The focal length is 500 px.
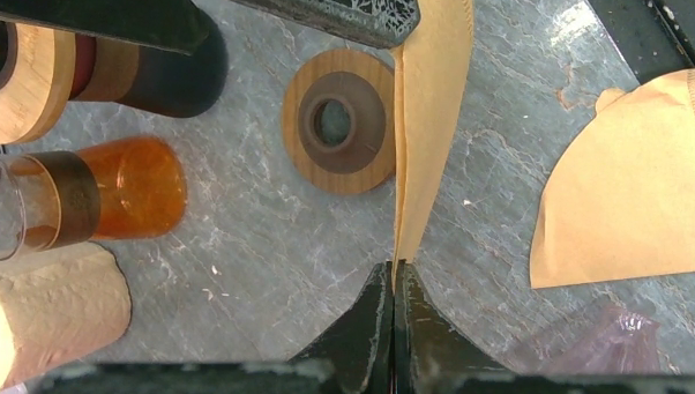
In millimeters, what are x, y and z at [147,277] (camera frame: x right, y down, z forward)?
(-186, 76, 487)

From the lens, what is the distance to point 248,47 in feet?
1.29

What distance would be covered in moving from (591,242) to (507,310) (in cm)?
7.2

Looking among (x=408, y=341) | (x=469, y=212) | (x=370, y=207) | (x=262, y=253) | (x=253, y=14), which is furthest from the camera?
(x=262, y=253)

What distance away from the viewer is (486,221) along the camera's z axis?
32.0 centimetres

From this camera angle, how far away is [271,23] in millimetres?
381

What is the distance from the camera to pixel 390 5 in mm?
110

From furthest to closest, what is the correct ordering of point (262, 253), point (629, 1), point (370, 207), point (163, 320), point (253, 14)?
point (163, 320) > point (262, 253) > point (253, 14) > point (370, 207) > point (629, 1)

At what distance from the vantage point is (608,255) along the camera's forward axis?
283 mm

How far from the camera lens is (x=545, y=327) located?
0.31m

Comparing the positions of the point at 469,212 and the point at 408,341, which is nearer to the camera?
the point at 408,341

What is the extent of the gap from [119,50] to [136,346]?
0.30 metres

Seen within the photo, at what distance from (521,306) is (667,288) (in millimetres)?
88

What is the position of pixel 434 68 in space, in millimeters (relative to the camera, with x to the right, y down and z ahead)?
(23, -33, 129)

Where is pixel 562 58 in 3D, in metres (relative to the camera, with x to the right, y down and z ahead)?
(0.128, -0.082, 0.285)

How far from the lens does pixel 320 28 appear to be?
103 millimetres

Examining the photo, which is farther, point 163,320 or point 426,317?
point 163,320

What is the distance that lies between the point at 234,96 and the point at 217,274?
0.15 metres

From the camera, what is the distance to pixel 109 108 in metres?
0.48

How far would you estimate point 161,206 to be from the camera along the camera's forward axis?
43.4 cm

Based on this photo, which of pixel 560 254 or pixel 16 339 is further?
pixel 16 339
